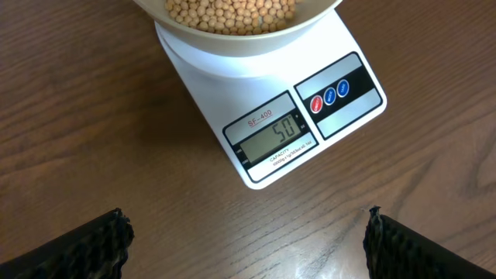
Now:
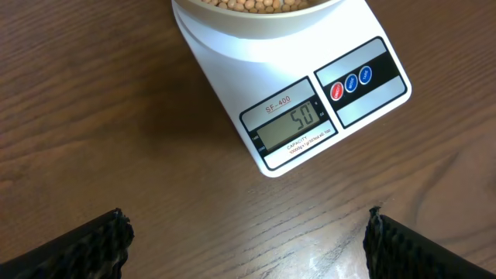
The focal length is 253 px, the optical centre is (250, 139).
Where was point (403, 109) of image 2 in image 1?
[380, 120]
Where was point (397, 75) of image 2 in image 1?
[373, 88]
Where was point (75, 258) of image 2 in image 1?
on the gripper
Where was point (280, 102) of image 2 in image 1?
[262, 116]
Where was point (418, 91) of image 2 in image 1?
[393, 103]
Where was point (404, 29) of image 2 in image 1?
[378, 44]
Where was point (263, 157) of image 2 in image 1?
[247, 170]
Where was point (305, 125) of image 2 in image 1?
[287, 137]
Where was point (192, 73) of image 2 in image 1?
[176, 88]
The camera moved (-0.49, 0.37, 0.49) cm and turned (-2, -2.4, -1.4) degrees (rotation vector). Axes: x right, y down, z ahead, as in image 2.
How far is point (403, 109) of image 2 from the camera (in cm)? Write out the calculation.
In image 1: (380, 120)
Lens distortion: small
Corrected for the turn = (380, 120) rotated by (2, 2.4, 1.4) degrees = (395, 114)
Disparity in x = 395 - 403 = -8 px, too small to triangulate
Estimated depth ≈ 23.1 cm
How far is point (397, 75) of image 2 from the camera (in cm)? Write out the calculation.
In image 1: (373, 88)
Lens distortion: small
Corrected for the turn = (373, 88) rotated by (2, 2.4, 1.4) degrees = (389, 81)
Disparity in x = 389 - 397 = -8 px, too small to triangulate
Estimated depth ≈ 21.4 cm
